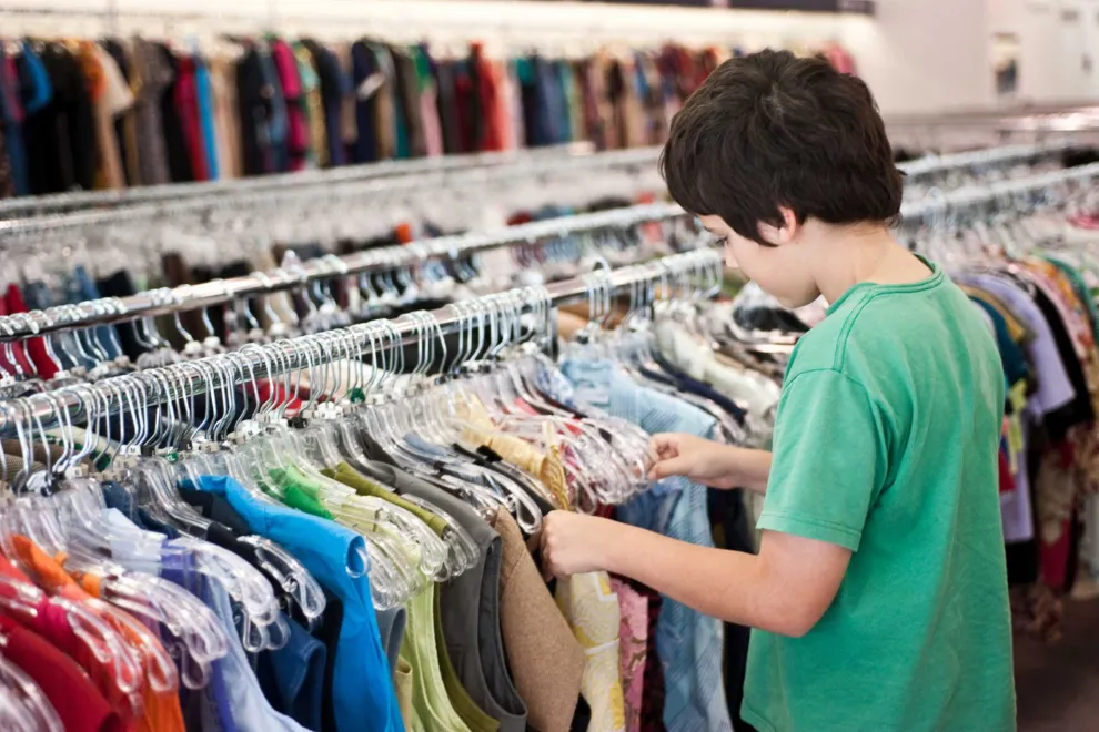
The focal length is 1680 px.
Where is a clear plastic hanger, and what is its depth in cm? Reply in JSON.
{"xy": [131, 586], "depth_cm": 144.8}
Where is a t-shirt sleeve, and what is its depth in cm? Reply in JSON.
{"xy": [824, 459], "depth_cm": 147.9}
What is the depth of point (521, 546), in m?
1.591
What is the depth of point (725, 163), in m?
1.499
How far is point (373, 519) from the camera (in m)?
1.566
